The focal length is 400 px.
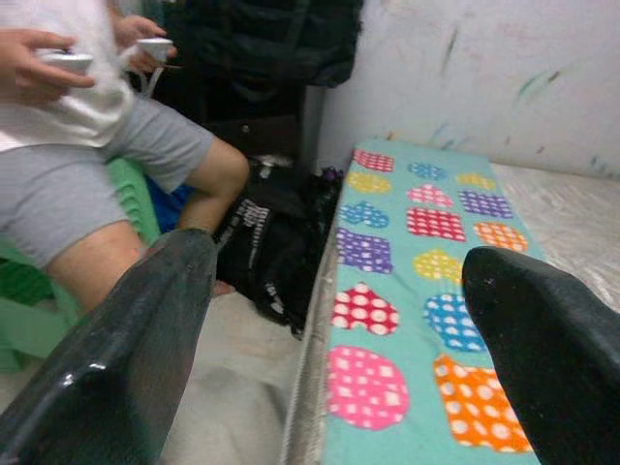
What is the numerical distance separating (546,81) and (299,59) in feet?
2.811

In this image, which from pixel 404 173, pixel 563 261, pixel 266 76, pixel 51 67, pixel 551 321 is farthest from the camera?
pixel 404 173

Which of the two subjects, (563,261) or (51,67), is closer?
(51,67)

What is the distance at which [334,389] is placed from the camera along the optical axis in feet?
1.684

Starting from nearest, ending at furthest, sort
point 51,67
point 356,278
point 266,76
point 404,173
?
point 51,67 < point 356,278 < point 266,76 < point 404,173

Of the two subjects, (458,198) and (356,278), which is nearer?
(356,278)

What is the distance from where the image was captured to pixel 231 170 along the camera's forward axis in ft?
3.212

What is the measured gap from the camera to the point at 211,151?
0.936 metres

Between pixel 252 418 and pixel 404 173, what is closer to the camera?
pixel 252 418

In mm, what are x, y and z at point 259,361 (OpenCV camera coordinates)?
(-147, 341, 1031)

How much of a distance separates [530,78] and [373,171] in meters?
0.638

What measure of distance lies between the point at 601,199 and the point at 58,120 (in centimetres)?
142.1

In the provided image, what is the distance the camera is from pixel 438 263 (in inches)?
31.64

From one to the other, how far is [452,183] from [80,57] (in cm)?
96.6

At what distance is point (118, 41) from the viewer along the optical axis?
0.782 meters

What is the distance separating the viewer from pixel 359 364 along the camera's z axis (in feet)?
1.831

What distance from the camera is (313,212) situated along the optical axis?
1.140 meters

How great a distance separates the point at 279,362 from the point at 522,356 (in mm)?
1024

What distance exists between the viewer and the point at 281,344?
3.581ft

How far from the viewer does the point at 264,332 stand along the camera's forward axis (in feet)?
3.680

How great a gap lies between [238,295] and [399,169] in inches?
25.05

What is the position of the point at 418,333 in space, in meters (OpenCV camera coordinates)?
(0.164, 0.162, 0.627)

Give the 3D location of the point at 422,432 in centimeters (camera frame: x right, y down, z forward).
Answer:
(13.2, 24.5, 47.9)
